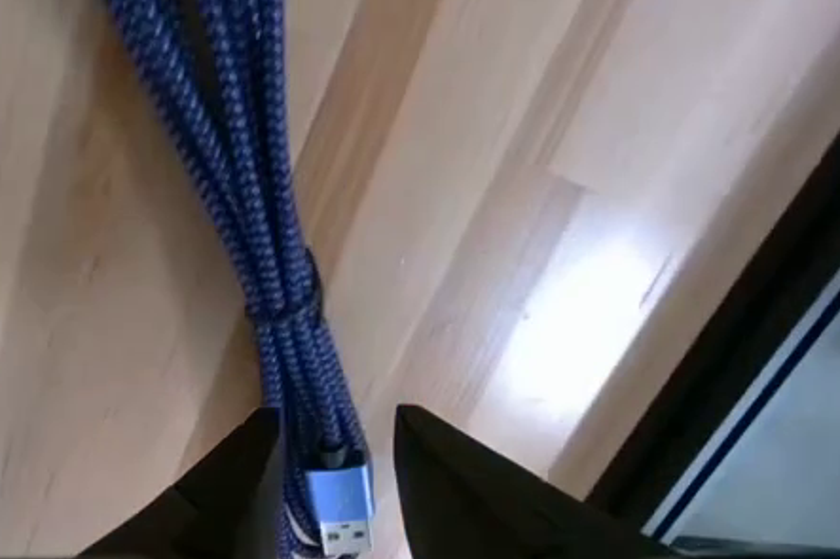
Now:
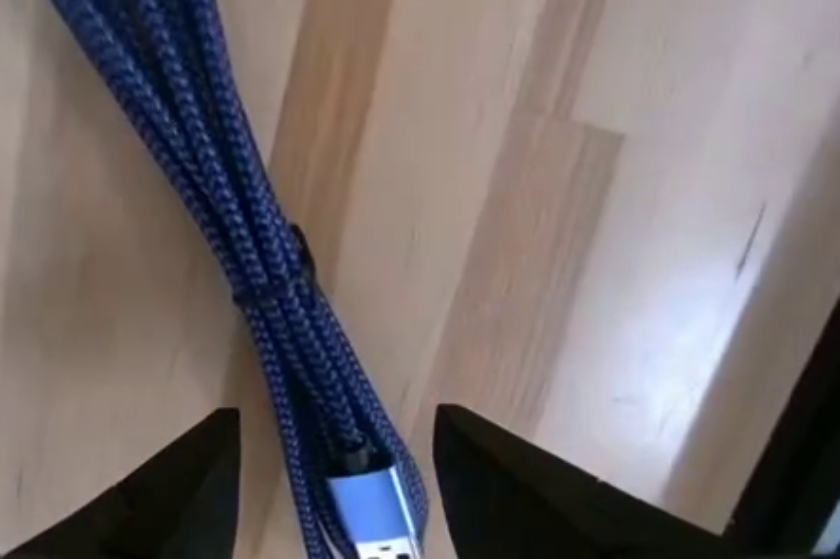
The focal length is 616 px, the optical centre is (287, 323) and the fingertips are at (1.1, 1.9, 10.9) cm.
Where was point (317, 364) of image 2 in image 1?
[314, 378]
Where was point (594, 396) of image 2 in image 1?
[517, 397]
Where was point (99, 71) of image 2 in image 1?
[151, 91]
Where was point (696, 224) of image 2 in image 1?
[619, 265]
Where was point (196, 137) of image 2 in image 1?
[243, 175]
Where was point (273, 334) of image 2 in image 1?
[280, 350]
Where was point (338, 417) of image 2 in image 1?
[323, 422]
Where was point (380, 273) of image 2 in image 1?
[369, 286]
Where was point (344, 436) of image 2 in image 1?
[326, 437]
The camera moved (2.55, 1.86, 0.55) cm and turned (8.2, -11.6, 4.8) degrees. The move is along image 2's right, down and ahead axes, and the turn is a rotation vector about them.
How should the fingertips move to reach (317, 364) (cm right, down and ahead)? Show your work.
In image 1: (314, 378)
Lens distortion: small
Without the rotation = (314, 378) rotated by (-8.2, 11.6, -4.8) degrees = (453, 464)
Parallax in x = 453 - 317 = 136 px
Pixels from centre = 453 - 287 = 166 px
Depth = (focal length * move right - pixels from centre * move ahead) / parallax = (616 * 2.55 - 166 * 0.55) / 136 = (1570.8 - 91.3) / 136 = 1479.5 / 136 = 10.9 cm
Right of the camera = (x - centre x) * depth / focal length = (317 - 287) * 10.9 / 616 = 0.5 cm
Down from the camera = (y - centre y) * depth / focal length = (364 - 323) * 10.9 / 616 = 0.7 cm
Offset = (right, down, depth) - fingertips = (0.5, 0.7, 10.9) - (1.1, 1.9, 10.9) = (-0.6, -1.2, 0.0) cm
Would closing now pinch that exact spot? maybe
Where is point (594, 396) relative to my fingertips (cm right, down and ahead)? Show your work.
In image 1: (517, 397)
Lens distortion: small
Without the rotation = (517, 397) rotated by (-8.2, 11.6, -4.8) degrees = (693, 474)
Parallax in x = 693 - 594 = 99 px
Pixels from centre = 693 - 287 = 406 px
Depth = (focal length * move right - pixels from centre * move ahead) / parallax = (616 * 2.55 - 406 * 0.55) / 99 = (1570.8 - 223.3) / 99 = 1347.5 / 99 = 13.6 cm
Right of the camera = (x - centre x) * depth / focal length = (594 - 287) * 13.6 / 616 = 6.8 cm
Down from the camera = (y - centre y) * depth / focal length = (396 - 323) * 13.6 / 616 = 1.6 cm
Offset = (right, down, depth) - fingertips = (6.8, 1.6, 13.6) - (1.1, 1.9, 10.9) = (5.7, -0.3, 2.7) cm
Would closing now pinch that exact spot? no
